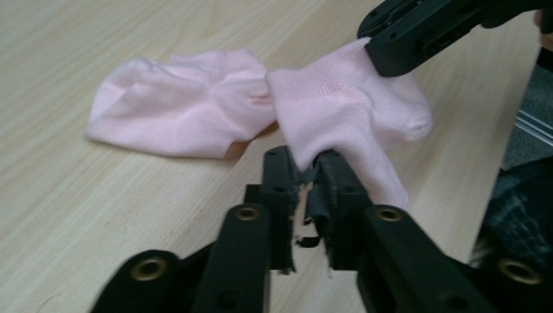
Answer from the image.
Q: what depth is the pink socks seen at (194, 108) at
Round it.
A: 19 cm.
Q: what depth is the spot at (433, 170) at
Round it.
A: 20 cm.
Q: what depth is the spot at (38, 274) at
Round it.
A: 15 cm.
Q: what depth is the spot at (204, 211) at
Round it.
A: 17 cm.
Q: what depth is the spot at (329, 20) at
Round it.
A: 25 cm.
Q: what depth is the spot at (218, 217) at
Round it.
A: 17 cm.
